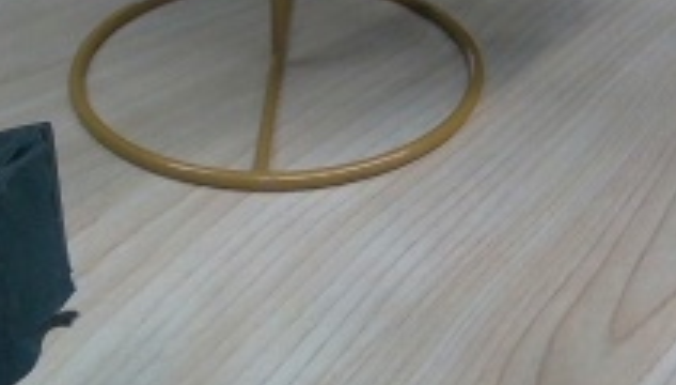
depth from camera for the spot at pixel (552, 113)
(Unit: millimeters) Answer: 254
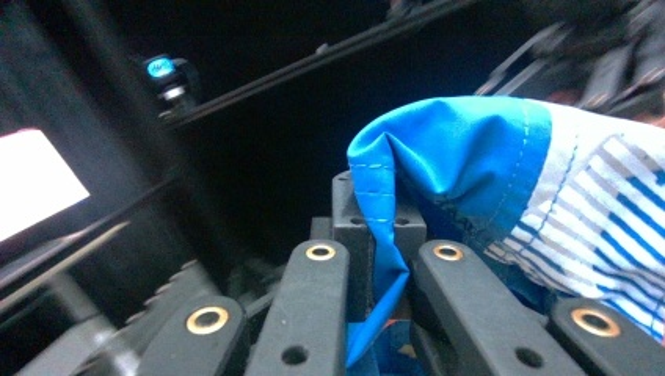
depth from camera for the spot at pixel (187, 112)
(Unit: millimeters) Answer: 1318
